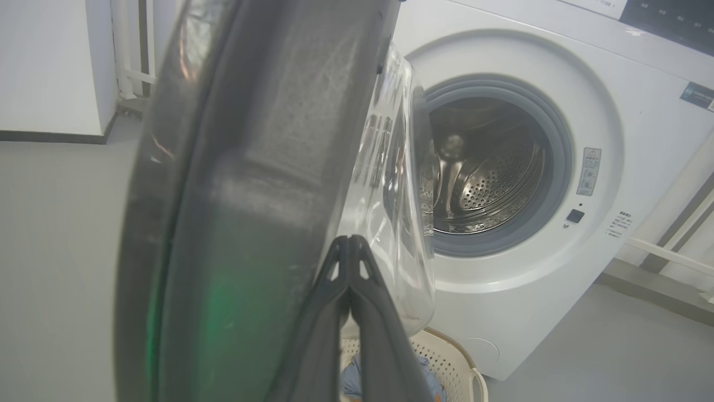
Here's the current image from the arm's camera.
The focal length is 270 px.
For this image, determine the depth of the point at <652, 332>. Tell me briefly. Along the camera's viewing axis, the point at <652, 332> is 98.0 centimeters out.
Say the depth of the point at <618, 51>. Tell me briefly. In this image, the depth of the point at <618, 51> is roughly 36.6 centimeters.
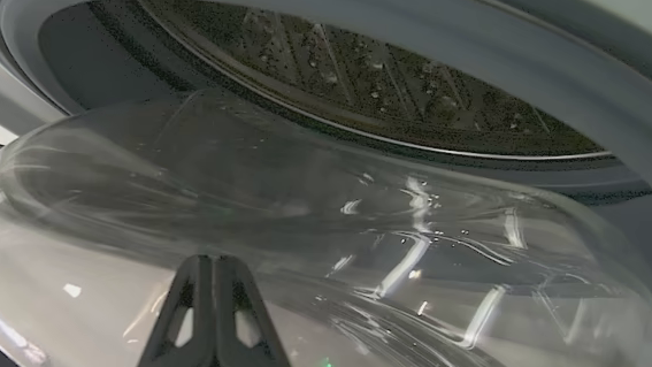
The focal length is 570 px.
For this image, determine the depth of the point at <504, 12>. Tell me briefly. Along the camera's viewing axis, the point at <504, 12> is 13.5 centimeters out.
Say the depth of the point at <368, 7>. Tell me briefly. In this image, the depth of the point at <368, 7> is roughly 13.8 centimeters.
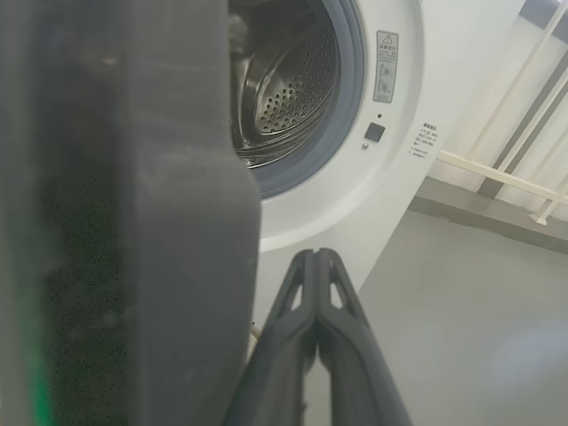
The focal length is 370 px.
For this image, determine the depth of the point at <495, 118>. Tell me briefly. Along the camera's viewing axis, the point at <495, 118> is 142.9 centimeters out.
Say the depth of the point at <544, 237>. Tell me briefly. In this image, the depth of the point at <544, 237> is roughly 161.5 centimeters.
